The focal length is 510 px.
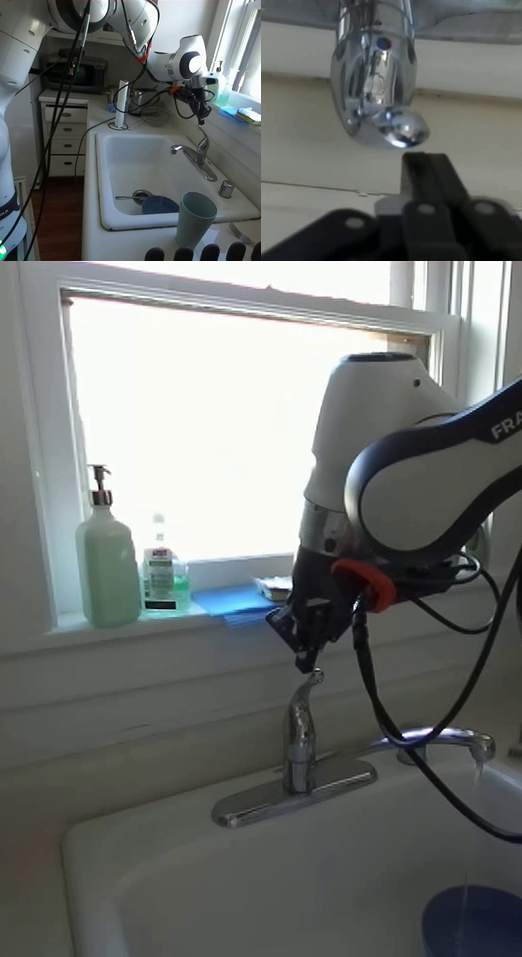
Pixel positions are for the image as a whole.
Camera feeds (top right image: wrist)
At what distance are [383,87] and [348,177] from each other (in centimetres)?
13.4

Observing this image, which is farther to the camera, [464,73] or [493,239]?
[464,73]

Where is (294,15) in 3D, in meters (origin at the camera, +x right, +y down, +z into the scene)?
(-0.067, -0.080, 0.348)

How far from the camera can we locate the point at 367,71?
0.259 m

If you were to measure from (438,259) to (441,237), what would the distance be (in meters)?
0.013

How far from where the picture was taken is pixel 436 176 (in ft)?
0.493

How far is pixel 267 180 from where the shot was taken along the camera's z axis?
36.2 cm

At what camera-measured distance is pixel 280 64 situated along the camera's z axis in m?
0.386

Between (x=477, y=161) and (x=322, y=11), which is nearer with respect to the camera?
(x=322, y=11)

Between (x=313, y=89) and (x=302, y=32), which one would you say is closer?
(x=302, y=32)

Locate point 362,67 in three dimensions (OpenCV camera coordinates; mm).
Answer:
(-15, -33, 260)

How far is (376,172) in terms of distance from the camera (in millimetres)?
378

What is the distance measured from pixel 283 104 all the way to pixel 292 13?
0.076 metres

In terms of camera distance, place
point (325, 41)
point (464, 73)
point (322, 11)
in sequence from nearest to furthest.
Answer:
point (322, 11)
point (325, 41)
point (464, 73)

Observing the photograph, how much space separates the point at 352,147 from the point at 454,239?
0.897 feet

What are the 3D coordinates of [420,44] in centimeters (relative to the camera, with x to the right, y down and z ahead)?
(2.0, -6.3, 37.9)

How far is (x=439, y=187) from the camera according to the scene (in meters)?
0.143

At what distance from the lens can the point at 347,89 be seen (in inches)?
10.17

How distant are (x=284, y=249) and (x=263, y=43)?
287 millimetres

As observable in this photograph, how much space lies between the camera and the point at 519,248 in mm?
107

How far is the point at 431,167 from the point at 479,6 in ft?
0.730

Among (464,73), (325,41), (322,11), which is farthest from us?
(464,73)

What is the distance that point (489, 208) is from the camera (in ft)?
0.428
